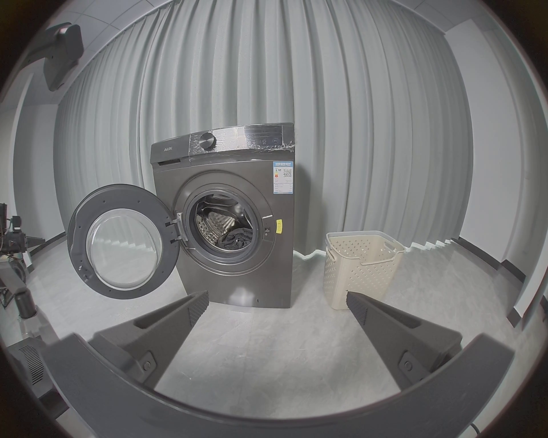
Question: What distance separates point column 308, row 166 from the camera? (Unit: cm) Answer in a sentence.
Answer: The camera sees point column 308, row 166 at a depth of 97.7 cm.

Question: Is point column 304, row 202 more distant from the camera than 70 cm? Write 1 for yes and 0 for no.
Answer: 1

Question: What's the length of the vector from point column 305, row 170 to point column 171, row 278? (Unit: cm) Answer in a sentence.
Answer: Measured point to point, point column 305, row 170 and point column 171, row 278 are 123.0 cm apart.

